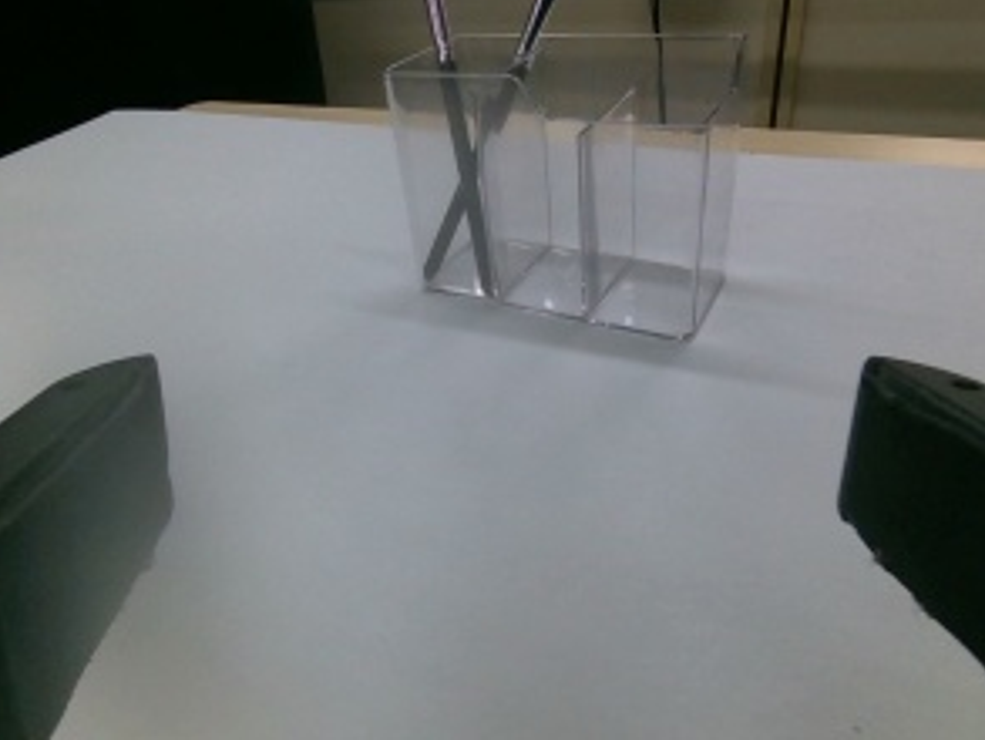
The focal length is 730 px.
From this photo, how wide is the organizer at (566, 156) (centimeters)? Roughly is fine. Roughly 13 centimeters.
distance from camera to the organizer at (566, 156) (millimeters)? 266 millimeters from the camera.
